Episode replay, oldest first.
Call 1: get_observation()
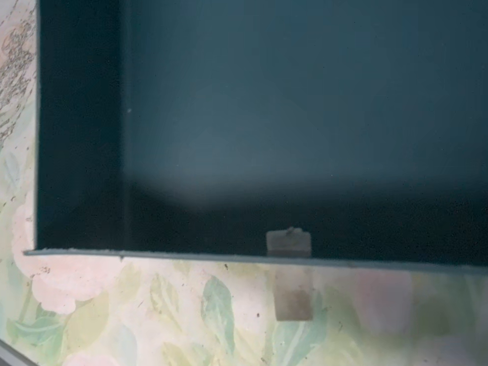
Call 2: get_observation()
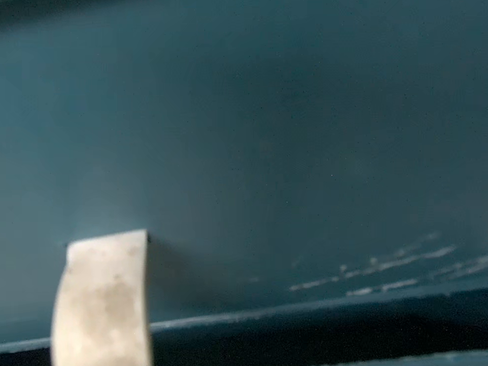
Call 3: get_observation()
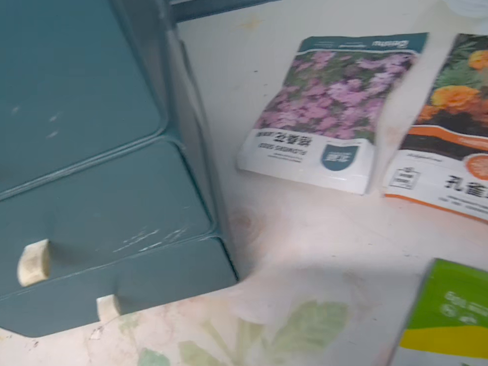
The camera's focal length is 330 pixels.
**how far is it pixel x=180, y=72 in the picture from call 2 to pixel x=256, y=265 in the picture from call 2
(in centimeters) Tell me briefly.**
My estimate is 4.0 cm.

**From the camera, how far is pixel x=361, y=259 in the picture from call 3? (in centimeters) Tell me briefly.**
Close to 25.1 cm.

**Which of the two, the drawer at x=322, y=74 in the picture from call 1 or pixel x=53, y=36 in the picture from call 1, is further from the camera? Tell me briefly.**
The more distant is the drawer at x=322, y=74 in the picture from call 1.

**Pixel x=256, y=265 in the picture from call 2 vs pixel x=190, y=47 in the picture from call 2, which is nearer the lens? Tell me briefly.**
Pixel x=190, y=47 in the picture from call 2 is the nearer one.

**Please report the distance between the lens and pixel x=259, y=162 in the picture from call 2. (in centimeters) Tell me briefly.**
About 4.9 cm from the camera.

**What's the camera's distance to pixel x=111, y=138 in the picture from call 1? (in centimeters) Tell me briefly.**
Somewhere near 15.4 cm.

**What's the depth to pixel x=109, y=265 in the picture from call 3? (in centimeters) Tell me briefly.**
19.2 cm or so.

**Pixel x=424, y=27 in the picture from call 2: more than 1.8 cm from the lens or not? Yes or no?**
yes

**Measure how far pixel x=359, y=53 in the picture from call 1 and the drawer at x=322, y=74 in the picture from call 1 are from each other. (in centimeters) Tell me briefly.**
Best guess: 1.6 cm.

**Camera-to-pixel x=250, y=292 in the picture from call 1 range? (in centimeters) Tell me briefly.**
Approximately 21.6 cm.

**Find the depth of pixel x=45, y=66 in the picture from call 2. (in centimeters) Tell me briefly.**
Looks like 3.6 cm.

